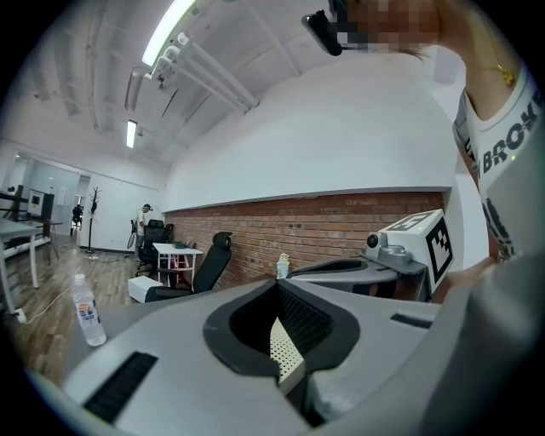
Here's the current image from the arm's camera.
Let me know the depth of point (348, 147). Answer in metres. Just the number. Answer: 0.770
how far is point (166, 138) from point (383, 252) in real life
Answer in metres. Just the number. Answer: 4.251
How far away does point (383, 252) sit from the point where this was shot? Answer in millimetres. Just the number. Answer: 124
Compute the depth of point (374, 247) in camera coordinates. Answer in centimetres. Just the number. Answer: 14.1
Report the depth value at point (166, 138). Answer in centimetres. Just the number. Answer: 244.4
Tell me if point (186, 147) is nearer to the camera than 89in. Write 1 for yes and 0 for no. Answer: 0
